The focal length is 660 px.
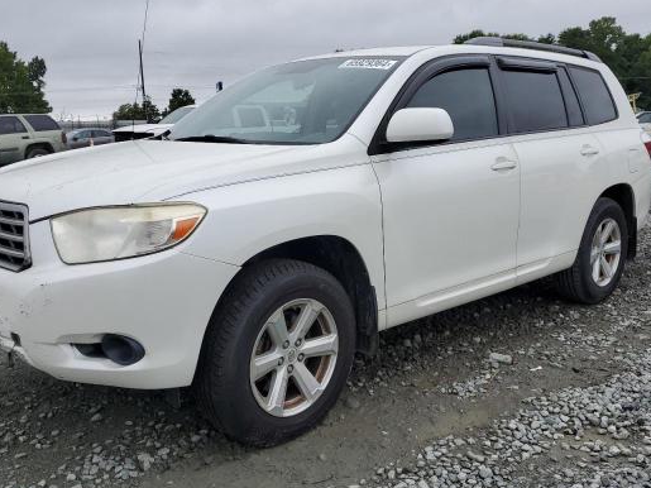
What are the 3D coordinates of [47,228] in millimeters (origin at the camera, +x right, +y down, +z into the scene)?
(-1065, -60, 2506)

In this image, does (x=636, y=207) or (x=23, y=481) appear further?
(x=636, y=207)

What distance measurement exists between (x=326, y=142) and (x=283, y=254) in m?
0.58

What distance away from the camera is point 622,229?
195 inches

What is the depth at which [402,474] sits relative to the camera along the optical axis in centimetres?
271

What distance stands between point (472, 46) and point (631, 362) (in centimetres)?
210

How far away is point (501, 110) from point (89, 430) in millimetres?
2886

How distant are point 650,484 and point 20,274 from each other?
258 centimetres

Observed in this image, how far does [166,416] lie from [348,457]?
3.13 ft

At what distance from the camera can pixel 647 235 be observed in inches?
298

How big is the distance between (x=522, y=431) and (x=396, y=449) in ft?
2.01

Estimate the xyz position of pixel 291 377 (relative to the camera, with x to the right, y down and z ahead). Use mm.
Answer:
(-152, 592, 2910)

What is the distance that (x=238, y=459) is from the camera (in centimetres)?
283

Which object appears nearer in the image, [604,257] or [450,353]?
[450,353]

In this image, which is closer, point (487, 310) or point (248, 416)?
point (248, 416)

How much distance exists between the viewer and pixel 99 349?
2551 millimetres

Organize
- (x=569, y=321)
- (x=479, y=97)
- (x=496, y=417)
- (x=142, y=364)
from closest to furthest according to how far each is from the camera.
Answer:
1. (x=142, y=364)
2. (x=496, y=417)
3. (x=479, y=97)
4. (x=569, y=321)

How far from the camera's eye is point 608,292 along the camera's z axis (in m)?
4.95

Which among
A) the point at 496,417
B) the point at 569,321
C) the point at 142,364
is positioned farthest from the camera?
the point at 569,321

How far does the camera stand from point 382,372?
3731 mm

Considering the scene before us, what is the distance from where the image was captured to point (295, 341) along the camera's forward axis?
2862mm

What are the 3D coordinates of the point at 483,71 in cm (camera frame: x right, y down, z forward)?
(94, -103, 395)

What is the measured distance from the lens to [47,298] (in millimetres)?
2422
